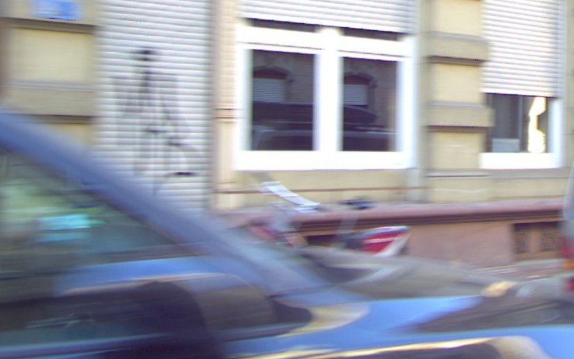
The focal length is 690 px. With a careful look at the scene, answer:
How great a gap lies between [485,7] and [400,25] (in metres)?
1.10

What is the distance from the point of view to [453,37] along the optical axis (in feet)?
21.8

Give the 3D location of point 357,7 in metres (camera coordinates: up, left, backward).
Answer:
(1.63, -0.69, -6.65)

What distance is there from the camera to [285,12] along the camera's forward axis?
641 centimetres

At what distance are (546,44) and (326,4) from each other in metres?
2.82

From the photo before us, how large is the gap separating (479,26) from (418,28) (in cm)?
77

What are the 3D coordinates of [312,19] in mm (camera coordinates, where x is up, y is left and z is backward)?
(1467, -244, -6536)

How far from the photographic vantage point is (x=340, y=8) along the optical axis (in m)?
6.58

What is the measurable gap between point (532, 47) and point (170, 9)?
4043 millimetres

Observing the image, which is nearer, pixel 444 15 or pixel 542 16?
pixel 444 15

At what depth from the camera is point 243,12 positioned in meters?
6.33

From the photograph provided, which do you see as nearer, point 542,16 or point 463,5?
point 463,5

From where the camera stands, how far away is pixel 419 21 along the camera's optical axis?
6716 mm

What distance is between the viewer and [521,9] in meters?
7.43

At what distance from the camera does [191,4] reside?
19.9ft

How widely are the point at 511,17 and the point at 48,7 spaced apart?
4.71 m

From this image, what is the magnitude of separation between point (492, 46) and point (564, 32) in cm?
103

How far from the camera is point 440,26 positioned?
6.71 metres

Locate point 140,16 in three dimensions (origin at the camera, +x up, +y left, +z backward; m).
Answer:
(1.31, 1.20, -5.95)

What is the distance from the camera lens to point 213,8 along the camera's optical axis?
6.13 meters
